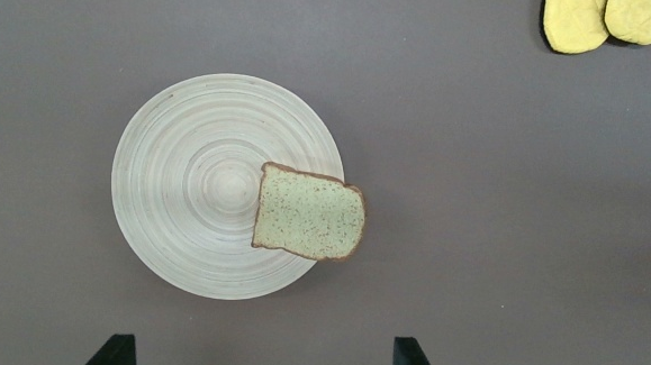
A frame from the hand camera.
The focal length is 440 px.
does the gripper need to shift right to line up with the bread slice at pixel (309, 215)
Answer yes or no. yes
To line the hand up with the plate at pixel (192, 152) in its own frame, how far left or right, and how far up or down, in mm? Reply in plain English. The in-plane displacement from the gripper axis to the plate at pixel (192, 152) amounts to 125 mm left and 63 mm up.
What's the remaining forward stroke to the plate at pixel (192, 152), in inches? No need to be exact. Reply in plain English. To be level with the plate at pixel (192, 152), the gripper must still advance 16 in.
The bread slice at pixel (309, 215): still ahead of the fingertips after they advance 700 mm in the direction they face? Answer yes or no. no
